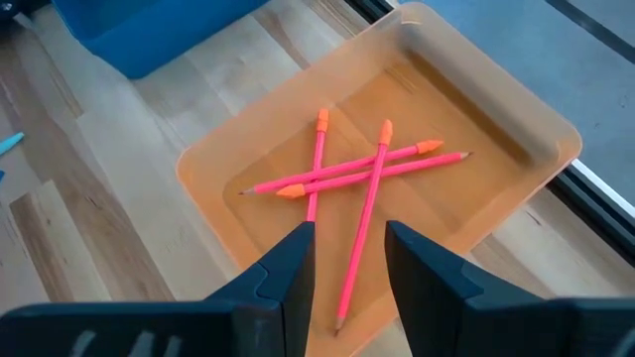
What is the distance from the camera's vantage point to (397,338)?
25.7 cm

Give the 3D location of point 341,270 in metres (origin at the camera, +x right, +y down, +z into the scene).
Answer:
(0.015, 0.077, 0.275)

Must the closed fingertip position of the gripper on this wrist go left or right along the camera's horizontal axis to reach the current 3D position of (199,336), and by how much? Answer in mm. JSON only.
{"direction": "left", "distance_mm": 24}

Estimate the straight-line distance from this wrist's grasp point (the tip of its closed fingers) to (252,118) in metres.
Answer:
0.18

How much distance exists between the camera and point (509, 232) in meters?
0.28

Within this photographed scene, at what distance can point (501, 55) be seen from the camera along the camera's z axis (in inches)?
54.47

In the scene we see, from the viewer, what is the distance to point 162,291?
10.86 inches

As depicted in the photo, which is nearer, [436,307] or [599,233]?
[436,307]

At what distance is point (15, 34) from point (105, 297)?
0.34 metres

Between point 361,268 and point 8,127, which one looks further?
point 8,127

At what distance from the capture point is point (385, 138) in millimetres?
295

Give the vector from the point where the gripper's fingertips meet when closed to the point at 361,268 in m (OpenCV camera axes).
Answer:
(0.021, 0.057, 0.166)

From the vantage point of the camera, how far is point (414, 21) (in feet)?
0.97

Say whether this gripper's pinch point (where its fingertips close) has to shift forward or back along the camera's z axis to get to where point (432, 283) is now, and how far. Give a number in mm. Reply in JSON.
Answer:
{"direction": "back", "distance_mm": 38}

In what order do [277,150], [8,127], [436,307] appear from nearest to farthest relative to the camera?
[436,307], [277,150], [8,127]

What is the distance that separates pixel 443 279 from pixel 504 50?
163.7 cm

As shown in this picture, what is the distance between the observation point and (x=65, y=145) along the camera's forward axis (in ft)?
1.07

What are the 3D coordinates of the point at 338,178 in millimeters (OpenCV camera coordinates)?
(13, -2, 290)

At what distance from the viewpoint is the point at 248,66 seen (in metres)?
0.35

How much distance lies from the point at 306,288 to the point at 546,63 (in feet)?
5.50

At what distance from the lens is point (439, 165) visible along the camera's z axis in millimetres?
303

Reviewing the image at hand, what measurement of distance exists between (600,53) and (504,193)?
158.1cm

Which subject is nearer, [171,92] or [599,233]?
[599,233]

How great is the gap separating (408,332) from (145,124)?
338 mm

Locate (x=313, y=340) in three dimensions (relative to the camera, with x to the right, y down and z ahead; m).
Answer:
(-0.009, 0.129, 0.258)

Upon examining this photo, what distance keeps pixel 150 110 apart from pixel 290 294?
34.2cm

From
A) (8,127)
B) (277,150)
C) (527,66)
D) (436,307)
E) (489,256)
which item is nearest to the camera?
(436,307)
